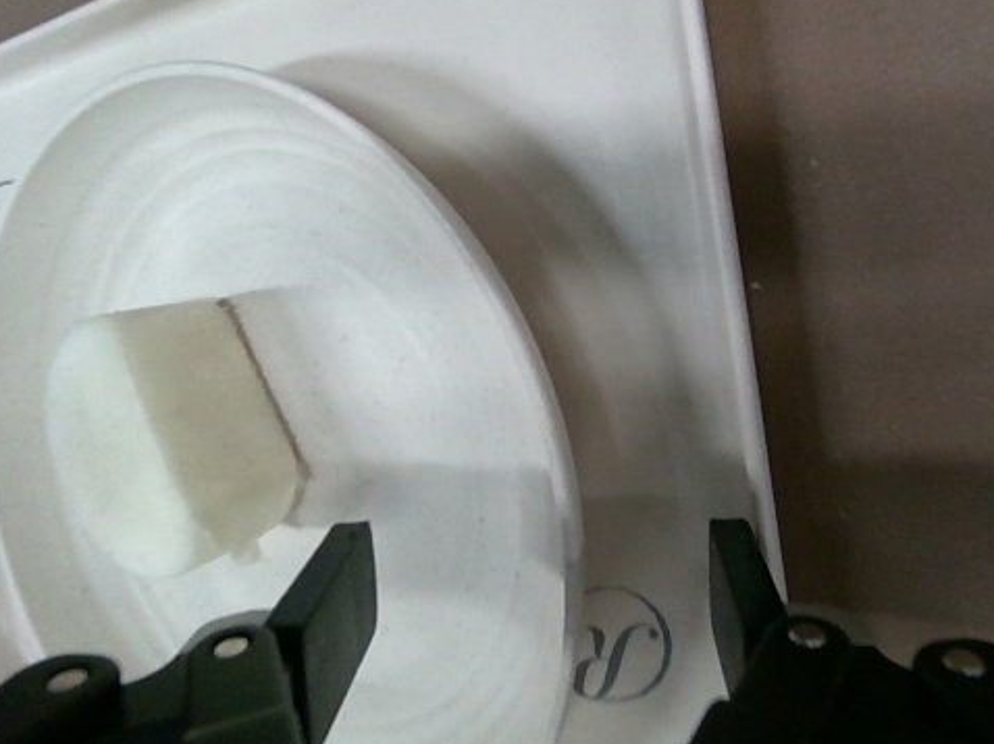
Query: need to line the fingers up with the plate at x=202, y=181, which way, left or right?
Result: left
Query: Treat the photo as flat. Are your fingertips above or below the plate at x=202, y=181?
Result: below
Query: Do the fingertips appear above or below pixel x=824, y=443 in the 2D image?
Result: below
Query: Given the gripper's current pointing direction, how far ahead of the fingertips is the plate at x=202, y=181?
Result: ~4 cm
